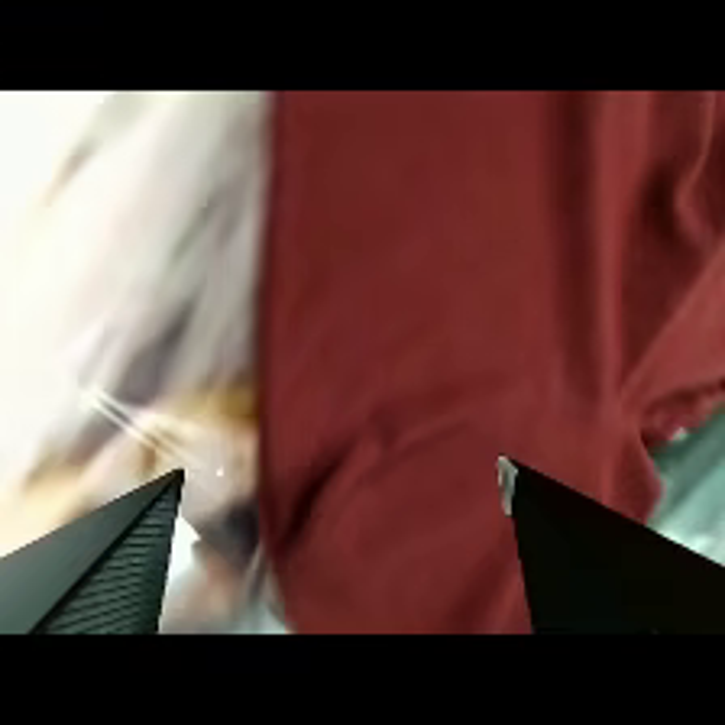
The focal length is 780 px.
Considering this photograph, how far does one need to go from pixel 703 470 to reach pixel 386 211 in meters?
0.358

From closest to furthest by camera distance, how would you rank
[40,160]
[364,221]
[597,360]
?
1. [40,160]
2. [364,221]
3. [597,360]

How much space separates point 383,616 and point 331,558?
0.050 m

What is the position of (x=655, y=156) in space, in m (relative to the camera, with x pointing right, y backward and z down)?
(0.136, -0.334, -0.094)

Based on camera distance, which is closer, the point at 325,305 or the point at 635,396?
the point at 325,305

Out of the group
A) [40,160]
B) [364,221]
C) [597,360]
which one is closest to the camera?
[40,160]

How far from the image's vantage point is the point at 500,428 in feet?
1.012

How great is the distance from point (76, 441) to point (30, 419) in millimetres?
14

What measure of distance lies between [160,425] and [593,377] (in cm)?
21.0

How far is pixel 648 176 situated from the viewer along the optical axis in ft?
1.103

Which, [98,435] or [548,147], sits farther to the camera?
[548,147]

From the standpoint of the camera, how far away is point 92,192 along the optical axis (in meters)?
0.170

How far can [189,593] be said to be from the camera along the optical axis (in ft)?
0.762

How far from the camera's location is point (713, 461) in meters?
0.498

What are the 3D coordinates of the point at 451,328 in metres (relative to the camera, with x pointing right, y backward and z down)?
(0.040, -0.277, -0.016)

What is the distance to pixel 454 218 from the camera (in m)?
0.256

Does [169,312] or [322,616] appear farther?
[322,616]

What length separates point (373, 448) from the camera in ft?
0.869

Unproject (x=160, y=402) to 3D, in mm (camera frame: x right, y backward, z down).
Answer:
(-46, -202, 7)

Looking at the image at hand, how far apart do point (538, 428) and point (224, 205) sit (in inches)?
7.36

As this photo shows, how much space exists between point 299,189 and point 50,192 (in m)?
0.068

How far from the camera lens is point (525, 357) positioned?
308 mm

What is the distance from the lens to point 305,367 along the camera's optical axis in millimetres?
234
